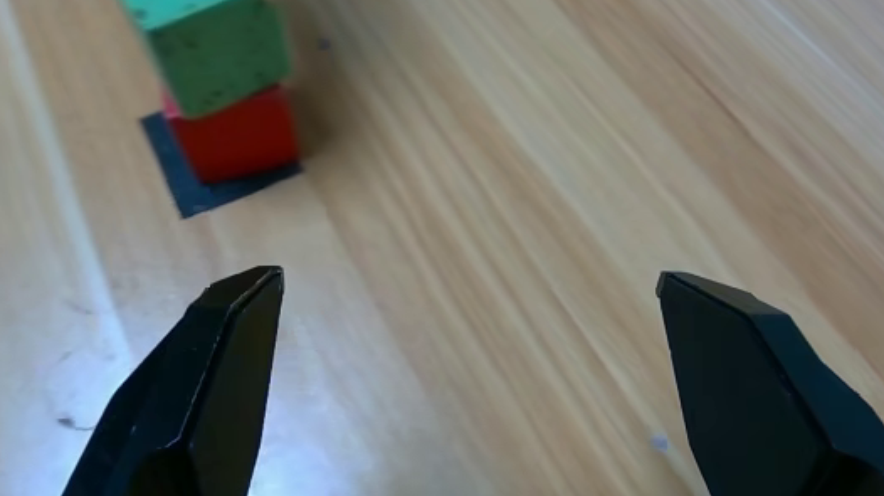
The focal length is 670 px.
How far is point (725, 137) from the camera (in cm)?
25.5
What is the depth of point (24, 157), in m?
0.25
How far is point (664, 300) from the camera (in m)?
0.12
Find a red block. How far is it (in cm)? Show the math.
Pixel: (247, 138)
Opposite edges: (176, 139), (290, 118)
Size in pixels = sqrt((290 - 176)^2 + (139 - 118)^2) = 116 px
Actual size ≈ 3.9 cm
Distance from the camera = focal length * actual size / size in pixels = 670 * 3.9 / 116 = 22.5 cm
